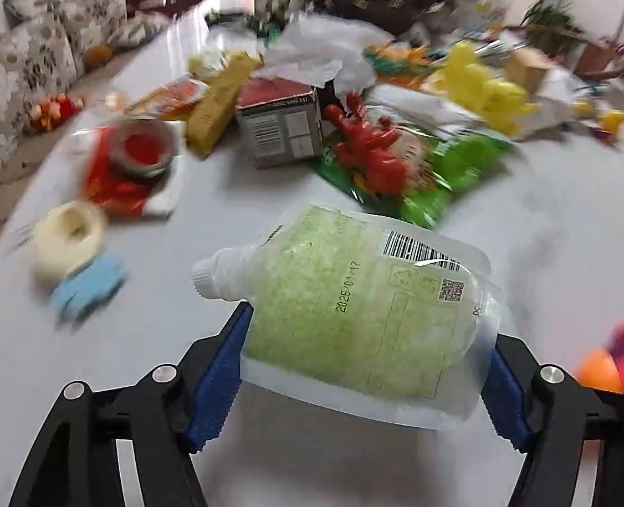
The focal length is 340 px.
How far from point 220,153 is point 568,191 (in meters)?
0.288

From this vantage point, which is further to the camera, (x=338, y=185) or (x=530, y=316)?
(x=338, y=185)

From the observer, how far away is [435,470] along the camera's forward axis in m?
0.116

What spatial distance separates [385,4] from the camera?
393 millimetres

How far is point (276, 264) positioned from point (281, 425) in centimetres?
7.3

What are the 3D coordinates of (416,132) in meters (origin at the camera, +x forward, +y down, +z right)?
(0.222, -0.085, 0.072)

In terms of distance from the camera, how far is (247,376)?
10.4cm

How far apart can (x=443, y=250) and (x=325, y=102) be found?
0.537 feet

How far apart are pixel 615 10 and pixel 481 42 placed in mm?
3134

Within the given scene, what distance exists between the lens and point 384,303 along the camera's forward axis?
0.315ft

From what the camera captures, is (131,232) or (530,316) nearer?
(530,316)

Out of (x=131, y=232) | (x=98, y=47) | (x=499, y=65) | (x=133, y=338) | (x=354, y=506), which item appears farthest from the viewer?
(x=98, y=47)

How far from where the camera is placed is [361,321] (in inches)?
3.76

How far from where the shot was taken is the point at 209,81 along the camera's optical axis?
0.899 feet

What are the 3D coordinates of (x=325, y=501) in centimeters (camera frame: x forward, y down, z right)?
(11.1, 10.0, 0.1)

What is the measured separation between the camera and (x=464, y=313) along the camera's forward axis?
93 millimetres

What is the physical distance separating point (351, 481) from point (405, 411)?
53 millimetres

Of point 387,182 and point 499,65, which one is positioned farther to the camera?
point 499,65

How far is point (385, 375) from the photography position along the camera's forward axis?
0.093 metres

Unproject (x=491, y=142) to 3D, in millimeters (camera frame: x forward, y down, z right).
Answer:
(222, -83, 134)

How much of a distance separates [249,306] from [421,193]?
14.5 cm

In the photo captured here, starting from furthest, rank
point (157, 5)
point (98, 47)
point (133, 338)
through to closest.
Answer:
point (157, 5) → point (98, 47) → point (133, 338)

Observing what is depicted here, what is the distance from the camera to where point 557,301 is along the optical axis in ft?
0.533
